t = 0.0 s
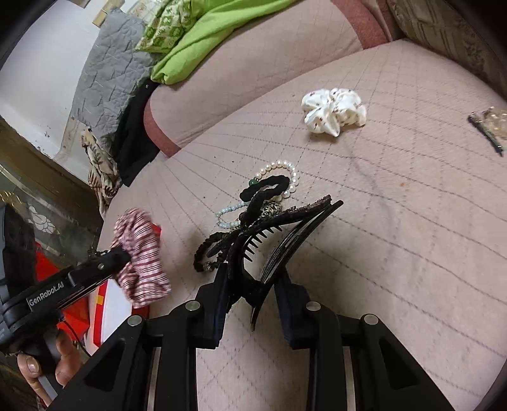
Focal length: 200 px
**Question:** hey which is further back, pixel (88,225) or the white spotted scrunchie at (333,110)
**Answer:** pixel (88,225)

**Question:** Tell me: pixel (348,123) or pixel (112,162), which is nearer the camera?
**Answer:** pixel (348,123)

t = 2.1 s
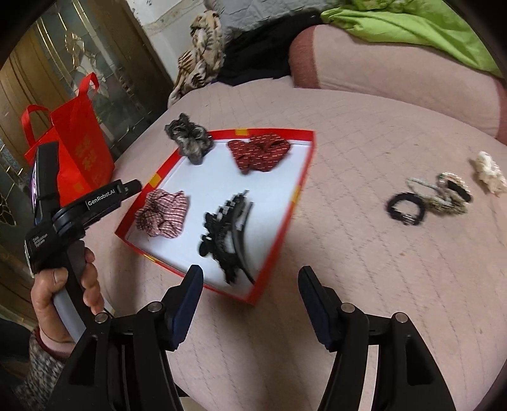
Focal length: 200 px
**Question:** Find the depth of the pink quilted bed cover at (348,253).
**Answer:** 18.4 cm

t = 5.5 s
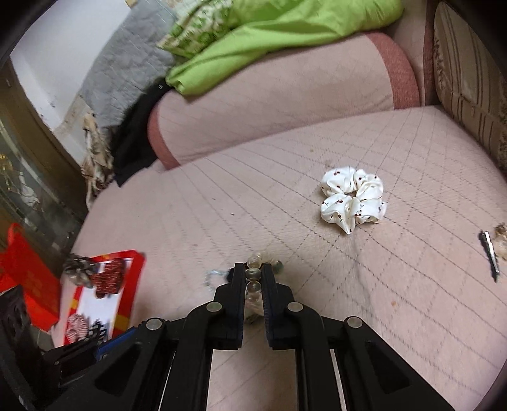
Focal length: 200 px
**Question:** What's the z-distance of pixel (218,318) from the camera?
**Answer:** 7.7 cm

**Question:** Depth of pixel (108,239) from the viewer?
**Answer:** 46.4 cm

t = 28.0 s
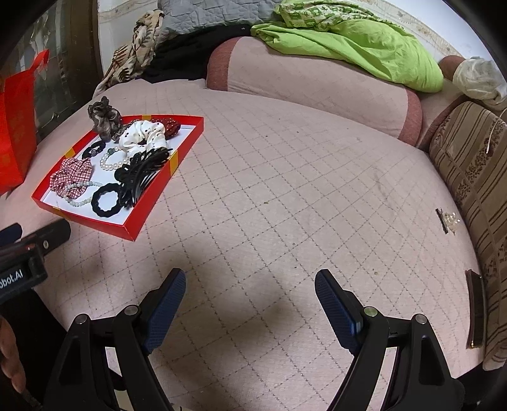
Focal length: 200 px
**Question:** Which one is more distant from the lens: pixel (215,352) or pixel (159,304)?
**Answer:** pixel (215,352)

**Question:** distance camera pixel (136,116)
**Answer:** 32.8 cm

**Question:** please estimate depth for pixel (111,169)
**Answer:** 25.0 cm

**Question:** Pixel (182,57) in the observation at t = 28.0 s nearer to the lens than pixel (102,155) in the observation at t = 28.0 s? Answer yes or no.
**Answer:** no

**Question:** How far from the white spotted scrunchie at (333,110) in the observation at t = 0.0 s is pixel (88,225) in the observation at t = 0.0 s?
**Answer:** 145.8 cm

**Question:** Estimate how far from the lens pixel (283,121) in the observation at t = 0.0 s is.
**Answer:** 28.7 cm

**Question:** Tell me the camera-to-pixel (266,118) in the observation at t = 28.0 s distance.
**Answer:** 40.5 cm

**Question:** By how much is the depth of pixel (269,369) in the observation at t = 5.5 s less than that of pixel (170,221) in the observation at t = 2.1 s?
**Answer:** 10.5 cm

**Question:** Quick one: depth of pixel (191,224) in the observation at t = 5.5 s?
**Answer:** 33.3 cm

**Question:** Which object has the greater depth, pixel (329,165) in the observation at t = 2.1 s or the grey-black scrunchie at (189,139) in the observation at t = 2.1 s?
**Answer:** the grey-black scrunchie at (189,139) in the observation at t = 2.1 s

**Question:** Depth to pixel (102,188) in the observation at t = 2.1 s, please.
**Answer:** 14.5 cm

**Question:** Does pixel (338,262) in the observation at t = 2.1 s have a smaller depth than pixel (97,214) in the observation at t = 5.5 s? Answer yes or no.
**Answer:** yes

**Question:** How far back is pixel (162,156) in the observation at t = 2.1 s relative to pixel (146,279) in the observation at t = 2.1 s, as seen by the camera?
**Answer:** 20.1 cm

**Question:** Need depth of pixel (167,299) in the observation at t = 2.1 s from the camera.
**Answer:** 7.8 cm

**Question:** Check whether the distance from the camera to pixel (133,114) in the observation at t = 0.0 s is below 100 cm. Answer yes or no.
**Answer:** yes

